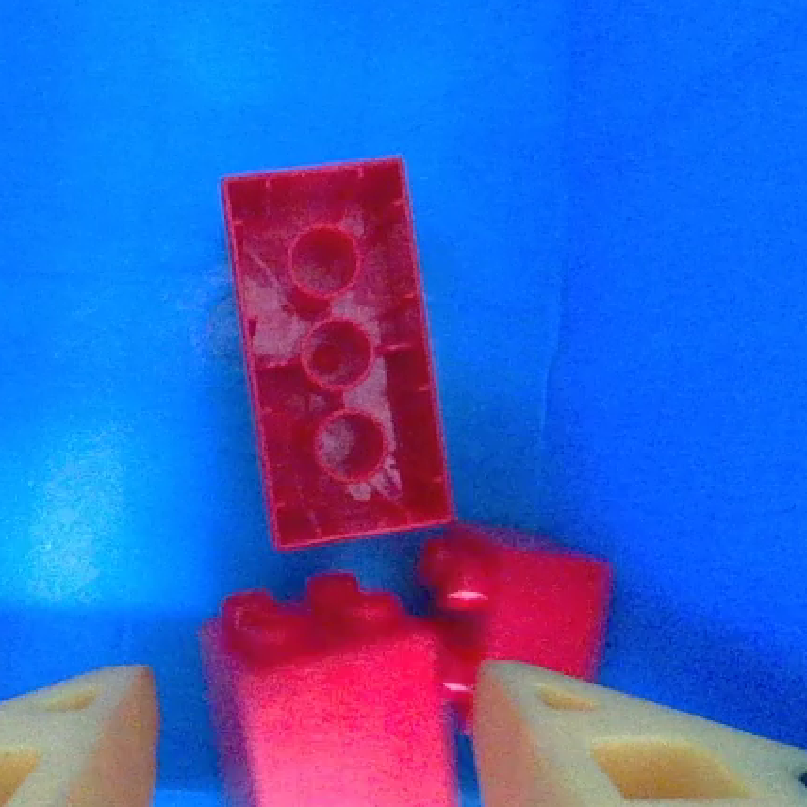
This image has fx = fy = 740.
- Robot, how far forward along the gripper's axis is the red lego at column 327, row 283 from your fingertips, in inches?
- 2.6 in
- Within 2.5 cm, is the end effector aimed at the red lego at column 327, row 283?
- no
